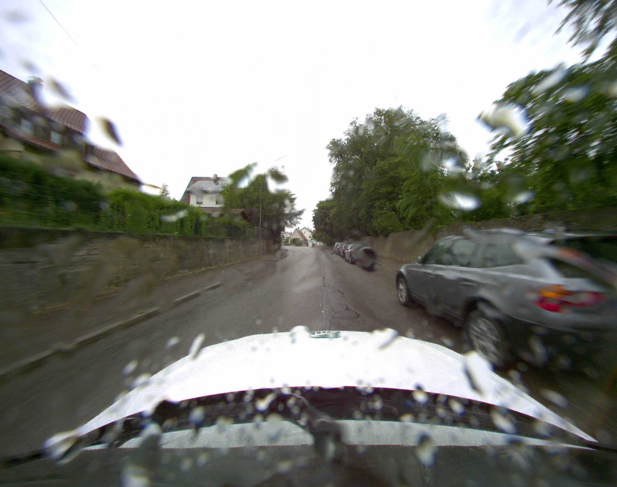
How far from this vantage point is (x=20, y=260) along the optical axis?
4.88 meters

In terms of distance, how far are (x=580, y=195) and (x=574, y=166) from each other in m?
0.91

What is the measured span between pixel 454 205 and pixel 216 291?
445 inches

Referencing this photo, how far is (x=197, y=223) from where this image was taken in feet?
39.6

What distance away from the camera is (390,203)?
23.3 metres

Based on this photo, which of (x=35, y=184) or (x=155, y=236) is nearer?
(x=35, y=184)

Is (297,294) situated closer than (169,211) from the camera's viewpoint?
Yes

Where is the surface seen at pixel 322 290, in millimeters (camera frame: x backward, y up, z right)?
(-7654, -1471, 438)

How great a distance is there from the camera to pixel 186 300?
6.62m

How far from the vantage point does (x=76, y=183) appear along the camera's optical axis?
719cm

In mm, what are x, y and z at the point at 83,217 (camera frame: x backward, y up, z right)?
(-7113, 733, -6398)

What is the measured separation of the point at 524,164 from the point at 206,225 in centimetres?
1343

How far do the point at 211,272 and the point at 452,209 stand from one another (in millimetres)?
12274

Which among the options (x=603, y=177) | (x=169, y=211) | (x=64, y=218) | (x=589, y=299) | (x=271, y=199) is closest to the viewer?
(x=589, y=299)

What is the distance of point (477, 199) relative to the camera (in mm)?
10629

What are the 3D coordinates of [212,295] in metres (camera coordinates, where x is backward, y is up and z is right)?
(-7.21, -1.50, -2.79)

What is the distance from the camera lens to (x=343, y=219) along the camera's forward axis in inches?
1688

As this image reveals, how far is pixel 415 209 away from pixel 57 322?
48.0 ft

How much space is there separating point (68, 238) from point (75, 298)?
4.65ft

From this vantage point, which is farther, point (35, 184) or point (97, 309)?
point (35, 184)

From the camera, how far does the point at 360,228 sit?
1388 inches

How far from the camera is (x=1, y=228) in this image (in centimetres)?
504

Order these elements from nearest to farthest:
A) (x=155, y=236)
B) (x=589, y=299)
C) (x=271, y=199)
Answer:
(x=589, y=299) → (x=155, y=236) → (x=271, y=199)
